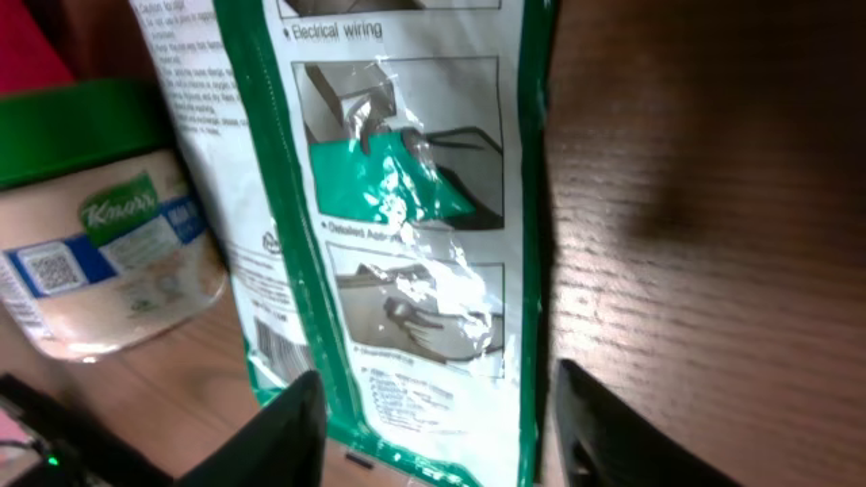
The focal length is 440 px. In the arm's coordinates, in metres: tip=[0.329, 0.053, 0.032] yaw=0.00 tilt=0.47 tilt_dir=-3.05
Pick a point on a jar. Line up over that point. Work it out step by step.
Jar: pixel (112, 271)
Spot straight below the gripper: (480, 324)
Offset right in the image ≈ -0.111 m
Offset up in the image ≈ 0.004 m
Image right, in the arm's axes = (cos(yaw), sin(yaw)) = (cos(0.00), sin(0.00)) = (1.000, 0.000)
Image up, in the arm's axes = (-sin(yaw), cos(yaw)) = (0.000, 1.000)
Move = offset right × image right + offset up × image up = -0.111 × (1.000, 0.000) + 0.004 × (0.000, 1.000) = (-0.111, 0.004) m
New position = tip + move = (0.329, 0.053) + (-0.111, 0.004) = (0.218, 0.057) m
Length of the move = √((-0.111)² + 0.004²) = 0.111 m
Lined up before the move (within 0.02 m)? 0.111 ≥ 0.02, so no
